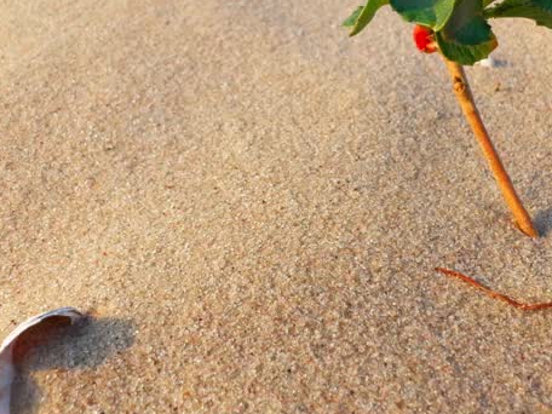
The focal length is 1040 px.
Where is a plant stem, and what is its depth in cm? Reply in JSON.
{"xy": [489, 150], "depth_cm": 27.4}
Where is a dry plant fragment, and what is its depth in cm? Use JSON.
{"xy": [528, 305], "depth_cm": 26.6}
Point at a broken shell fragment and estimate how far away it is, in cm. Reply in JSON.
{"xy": [10, 369], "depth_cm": 24.5}
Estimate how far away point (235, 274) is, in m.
0.279
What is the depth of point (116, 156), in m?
0.342
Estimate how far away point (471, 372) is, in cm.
24.8
